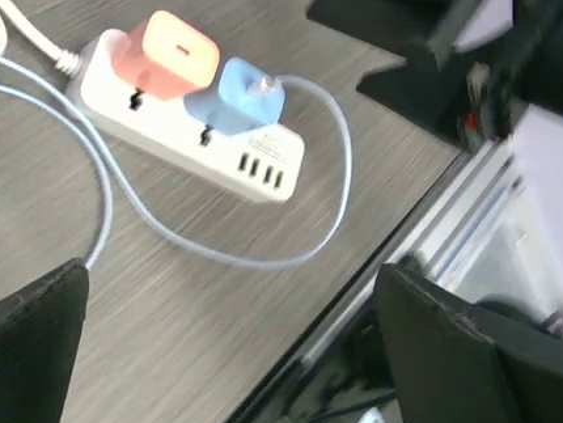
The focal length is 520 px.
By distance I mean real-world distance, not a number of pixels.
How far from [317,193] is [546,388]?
1.158 ft

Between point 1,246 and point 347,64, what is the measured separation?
1.020 ft

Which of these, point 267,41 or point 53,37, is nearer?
point 53,37

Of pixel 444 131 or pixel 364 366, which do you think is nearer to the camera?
pixel 444 131

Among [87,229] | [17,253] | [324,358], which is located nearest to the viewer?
[17,253]

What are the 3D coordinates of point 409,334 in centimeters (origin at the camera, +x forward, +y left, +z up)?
(12.5, -3.0, -2.9)

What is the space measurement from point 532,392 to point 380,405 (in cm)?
41.6

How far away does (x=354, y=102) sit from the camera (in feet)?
1.484

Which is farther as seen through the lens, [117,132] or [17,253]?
[117,132]

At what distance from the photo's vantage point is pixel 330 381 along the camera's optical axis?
416 millimetres

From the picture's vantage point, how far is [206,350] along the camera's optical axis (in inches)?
13.87

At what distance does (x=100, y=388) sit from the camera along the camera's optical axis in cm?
30.4

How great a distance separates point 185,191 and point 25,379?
0.815 feet

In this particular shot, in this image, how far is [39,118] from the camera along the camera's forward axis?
11.15 inches

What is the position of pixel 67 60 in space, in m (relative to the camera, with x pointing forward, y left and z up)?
(0.279, 0.120, 0.084)

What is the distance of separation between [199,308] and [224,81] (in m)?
0.157

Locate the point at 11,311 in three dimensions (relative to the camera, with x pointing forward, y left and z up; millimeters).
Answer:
(99, 54, -20)

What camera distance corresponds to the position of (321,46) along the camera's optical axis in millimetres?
427

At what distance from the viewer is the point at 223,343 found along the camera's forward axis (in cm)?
36.2

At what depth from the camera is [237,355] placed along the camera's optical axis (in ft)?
1.213

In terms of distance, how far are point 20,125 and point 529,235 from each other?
58.8 centimetres

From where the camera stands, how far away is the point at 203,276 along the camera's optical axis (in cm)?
35.2

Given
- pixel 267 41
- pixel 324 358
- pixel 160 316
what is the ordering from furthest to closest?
pixel 324 358 → pixel 267 41 → pixel 160 316
